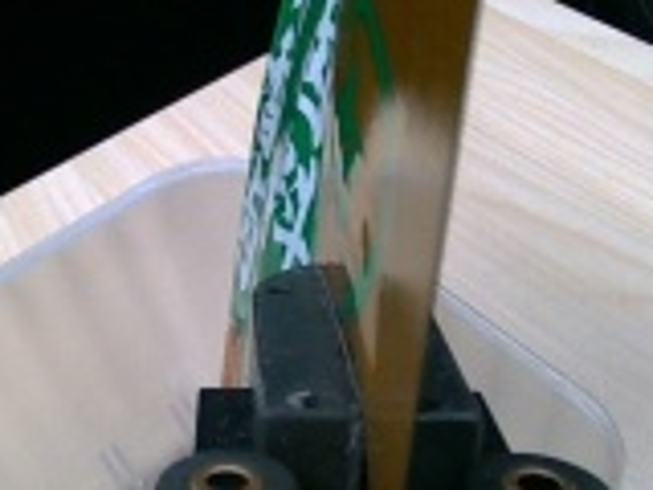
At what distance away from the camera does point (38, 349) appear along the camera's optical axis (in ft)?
0.73

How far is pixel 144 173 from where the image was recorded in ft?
1.22

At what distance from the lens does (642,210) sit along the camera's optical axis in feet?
1.06

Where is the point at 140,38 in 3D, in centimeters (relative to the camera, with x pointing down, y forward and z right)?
(-23.2, 99.5, -21.2)

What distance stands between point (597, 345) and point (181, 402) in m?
0.13

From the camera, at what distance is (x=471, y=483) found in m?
0.07

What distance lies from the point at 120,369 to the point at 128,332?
0.039 ft

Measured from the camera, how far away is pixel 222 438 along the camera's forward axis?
0.09m

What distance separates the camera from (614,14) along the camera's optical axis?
1.34 metres

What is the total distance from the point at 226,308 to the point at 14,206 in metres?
0.15

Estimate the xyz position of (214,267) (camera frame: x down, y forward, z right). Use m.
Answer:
(0.006, 0.243, -0.031)

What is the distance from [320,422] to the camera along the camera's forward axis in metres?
0.08

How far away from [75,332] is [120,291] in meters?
0.02

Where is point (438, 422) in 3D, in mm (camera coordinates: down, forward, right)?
(15, 75, 9)

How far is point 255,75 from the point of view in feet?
1.35

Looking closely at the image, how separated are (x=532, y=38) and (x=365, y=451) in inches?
14.05

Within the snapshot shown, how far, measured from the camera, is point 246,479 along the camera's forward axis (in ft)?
0.23

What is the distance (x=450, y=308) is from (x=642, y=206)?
0.17m

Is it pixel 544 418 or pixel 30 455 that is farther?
pixel 30 455

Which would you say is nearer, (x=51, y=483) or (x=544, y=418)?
(x=544, y=418)
